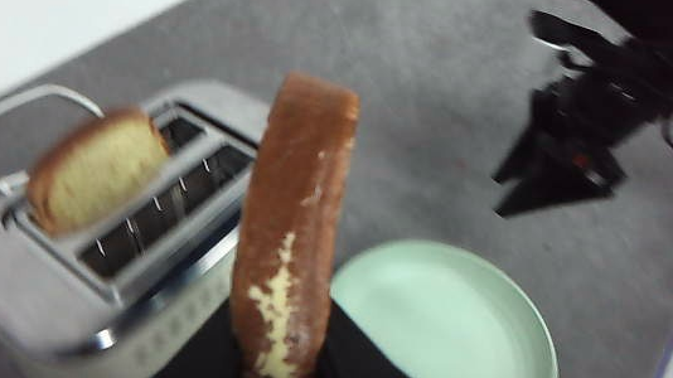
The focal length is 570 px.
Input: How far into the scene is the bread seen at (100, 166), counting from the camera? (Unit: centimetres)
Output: 39.8 centimetres
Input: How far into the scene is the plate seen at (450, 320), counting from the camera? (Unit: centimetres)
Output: 53.5 centimetres
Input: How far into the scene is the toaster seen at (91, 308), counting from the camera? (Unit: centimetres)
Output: 33.9 centimetres
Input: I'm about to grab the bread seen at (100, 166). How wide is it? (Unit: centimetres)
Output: 6.1 centimetres
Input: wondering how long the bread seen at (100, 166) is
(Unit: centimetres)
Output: 10.0 centimetres
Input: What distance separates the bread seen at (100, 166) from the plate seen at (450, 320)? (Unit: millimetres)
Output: 347 millimetres
